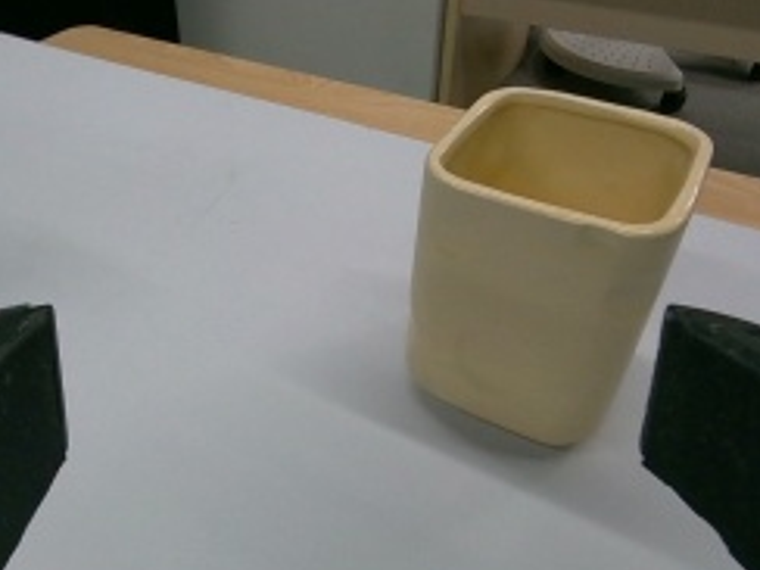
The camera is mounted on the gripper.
Suppose I mirror this picture across its horizontal axis. Would the cup then appear on the right or left?
Answer:
Right.
Between saying the cup is on the photo's right and saying it is on the photo's left, which is accurate, the first or the second?
Answer:
The first.
